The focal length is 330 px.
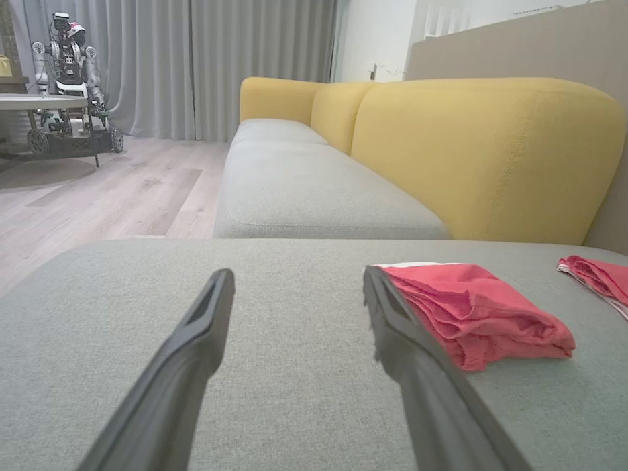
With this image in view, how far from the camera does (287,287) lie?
1.290ft

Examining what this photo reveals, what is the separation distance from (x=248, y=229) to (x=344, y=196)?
0.891 ft

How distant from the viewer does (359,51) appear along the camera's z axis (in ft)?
8.894

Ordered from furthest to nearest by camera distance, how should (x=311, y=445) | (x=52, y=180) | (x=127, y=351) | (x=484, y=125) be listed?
1. (x=52, y=180)
2. (x=484, y=125)
3. (x=127, y=351)
4. (x=311, y=445)

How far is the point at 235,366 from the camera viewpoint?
27.8cm

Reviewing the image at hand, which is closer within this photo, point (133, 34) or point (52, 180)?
point (52, 180)

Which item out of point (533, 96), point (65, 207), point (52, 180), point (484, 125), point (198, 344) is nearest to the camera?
point (198, 344)

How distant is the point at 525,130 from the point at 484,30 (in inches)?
32.49

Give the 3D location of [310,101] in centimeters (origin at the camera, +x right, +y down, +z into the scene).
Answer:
(-3.4, -116.0, 288.3)

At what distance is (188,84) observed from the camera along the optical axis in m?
3.552

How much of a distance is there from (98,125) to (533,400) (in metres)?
3.322

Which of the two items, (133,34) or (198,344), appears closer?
(198,344)

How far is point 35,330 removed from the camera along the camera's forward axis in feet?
0.984

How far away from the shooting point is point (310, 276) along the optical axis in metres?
0.423

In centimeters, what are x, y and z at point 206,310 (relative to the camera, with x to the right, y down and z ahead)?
(-2.9, 2.1, 8.7)

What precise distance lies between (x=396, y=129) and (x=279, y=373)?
114.2 cm

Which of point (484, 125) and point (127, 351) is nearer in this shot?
point (127, 351)

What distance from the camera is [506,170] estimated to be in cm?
73.3

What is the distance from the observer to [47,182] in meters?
1.878

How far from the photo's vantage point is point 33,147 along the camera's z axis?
2.401 m

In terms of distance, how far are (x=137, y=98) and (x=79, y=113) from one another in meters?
1.095

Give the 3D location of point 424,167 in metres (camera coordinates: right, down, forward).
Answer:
(0.335, -0.207, 1.023)

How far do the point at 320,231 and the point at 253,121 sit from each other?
198.4cm
